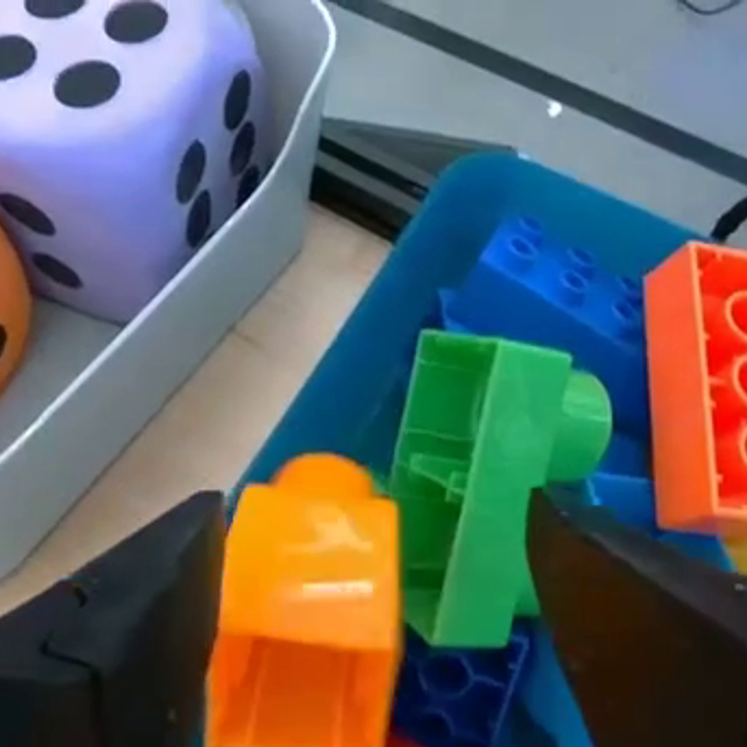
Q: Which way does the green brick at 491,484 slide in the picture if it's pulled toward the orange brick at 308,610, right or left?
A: Left.
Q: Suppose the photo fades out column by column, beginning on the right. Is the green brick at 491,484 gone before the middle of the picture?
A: Yes.
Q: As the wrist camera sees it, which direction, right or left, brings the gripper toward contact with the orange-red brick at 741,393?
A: Right.
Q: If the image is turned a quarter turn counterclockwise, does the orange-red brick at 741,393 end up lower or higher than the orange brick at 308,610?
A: Higher.
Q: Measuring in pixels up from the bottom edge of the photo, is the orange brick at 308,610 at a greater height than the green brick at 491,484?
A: No.
